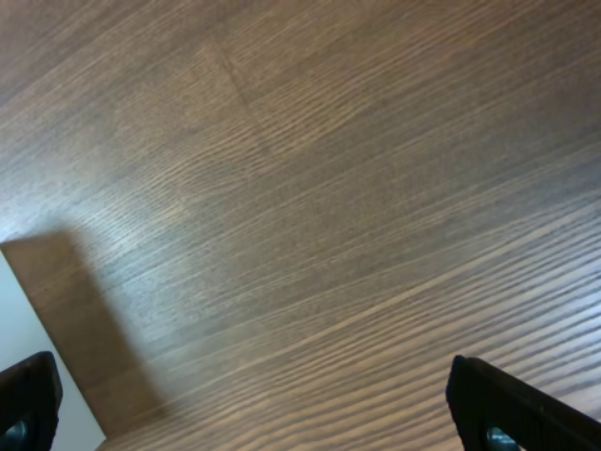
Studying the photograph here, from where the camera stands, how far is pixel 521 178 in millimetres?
270

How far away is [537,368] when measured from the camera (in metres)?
0.281

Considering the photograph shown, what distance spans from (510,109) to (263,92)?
0.159m

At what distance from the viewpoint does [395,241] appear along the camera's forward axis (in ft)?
0.925

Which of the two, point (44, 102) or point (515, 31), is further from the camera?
point (44, 102)

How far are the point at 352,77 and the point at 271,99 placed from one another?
0.057 m

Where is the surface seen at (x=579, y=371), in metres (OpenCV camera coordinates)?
(0.179, 0.094, 0.278)

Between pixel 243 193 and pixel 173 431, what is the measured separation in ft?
0.648

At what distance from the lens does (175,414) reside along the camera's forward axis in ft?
1.025

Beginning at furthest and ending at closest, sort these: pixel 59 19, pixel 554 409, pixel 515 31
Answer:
pixel 59 19
pixel 515 31
pixel 554 409

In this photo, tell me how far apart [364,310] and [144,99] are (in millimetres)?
221

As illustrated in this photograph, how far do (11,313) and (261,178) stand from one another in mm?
220

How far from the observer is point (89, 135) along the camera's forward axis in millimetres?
298

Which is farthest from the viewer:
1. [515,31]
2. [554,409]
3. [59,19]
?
[59,19]

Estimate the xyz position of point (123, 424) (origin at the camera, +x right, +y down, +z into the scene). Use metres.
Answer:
(-0.145, 0.162, 0.318)

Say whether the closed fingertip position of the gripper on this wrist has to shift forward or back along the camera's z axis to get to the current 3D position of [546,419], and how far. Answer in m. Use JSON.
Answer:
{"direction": "back", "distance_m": 0.026}

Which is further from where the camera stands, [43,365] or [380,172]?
[380,172]

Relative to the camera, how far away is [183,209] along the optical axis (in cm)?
29.5

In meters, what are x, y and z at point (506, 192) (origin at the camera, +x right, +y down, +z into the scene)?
(0.131, -0.021, 0.272)

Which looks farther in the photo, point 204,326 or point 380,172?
point 204,326

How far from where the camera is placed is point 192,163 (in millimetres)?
291

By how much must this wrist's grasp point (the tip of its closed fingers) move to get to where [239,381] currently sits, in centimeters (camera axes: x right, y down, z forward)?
(-3.7, 8.3, 20.9)

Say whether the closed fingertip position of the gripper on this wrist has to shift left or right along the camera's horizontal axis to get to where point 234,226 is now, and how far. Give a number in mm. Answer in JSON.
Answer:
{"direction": "left", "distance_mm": 39}

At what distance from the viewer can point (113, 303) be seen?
30.9cm

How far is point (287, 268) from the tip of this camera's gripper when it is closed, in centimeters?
19.7

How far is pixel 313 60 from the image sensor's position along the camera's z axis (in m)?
0.276

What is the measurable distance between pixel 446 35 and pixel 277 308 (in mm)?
214
